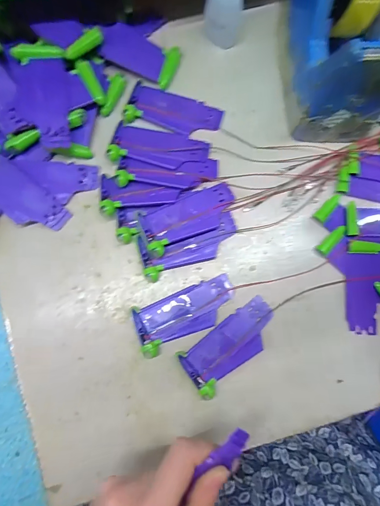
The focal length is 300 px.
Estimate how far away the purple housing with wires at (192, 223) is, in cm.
26.4
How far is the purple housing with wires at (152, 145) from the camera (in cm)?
27.6
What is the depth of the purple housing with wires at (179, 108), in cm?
28.4
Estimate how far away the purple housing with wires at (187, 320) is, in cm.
25.7
